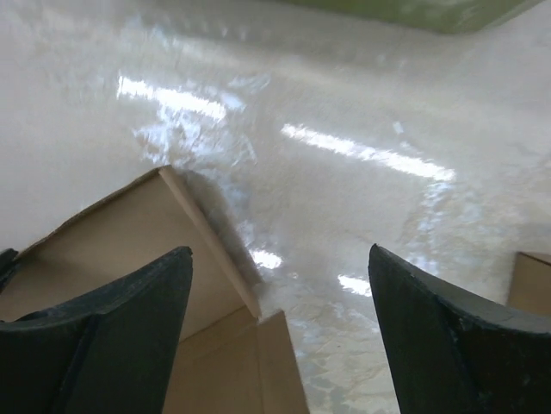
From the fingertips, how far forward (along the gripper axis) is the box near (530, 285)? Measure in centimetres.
3.8
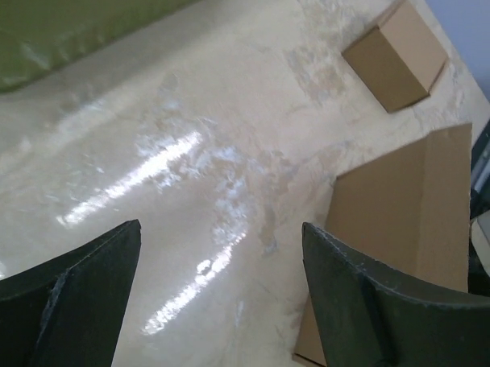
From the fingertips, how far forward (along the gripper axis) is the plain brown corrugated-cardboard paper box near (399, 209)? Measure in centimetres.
6.8
